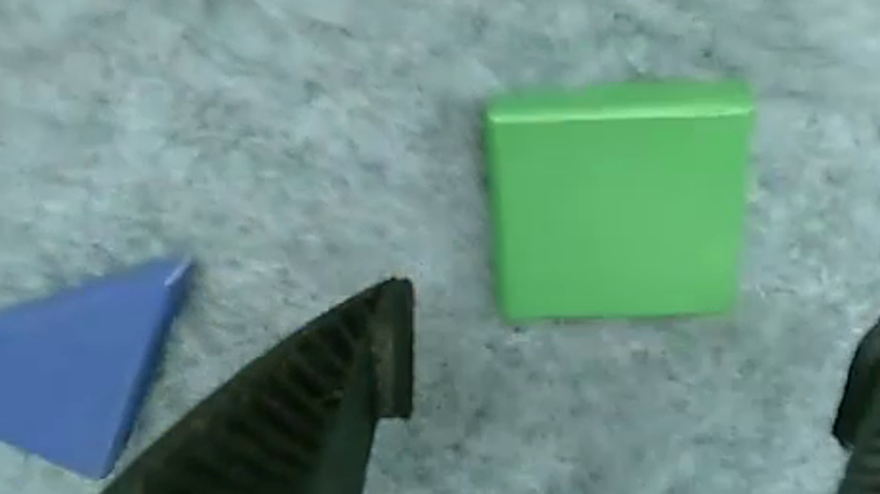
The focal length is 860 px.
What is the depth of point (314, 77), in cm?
12.2
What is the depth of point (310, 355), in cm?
10.5
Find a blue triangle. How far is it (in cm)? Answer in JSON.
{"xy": [50, 372], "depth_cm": 13.8}
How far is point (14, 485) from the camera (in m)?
0.163
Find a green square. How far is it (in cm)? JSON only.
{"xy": [617, 182], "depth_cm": 11.7}
